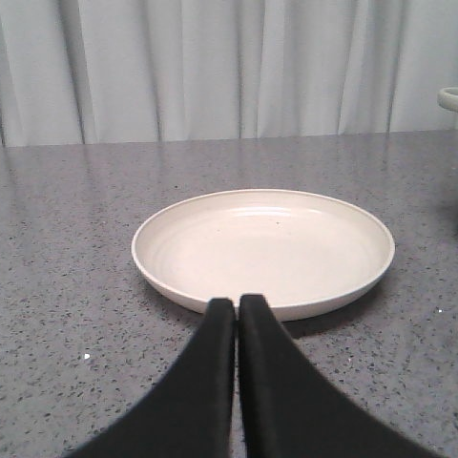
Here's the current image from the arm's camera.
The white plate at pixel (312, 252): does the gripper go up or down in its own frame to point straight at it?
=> down
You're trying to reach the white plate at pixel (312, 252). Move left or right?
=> right
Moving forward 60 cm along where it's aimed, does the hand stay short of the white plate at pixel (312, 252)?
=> no
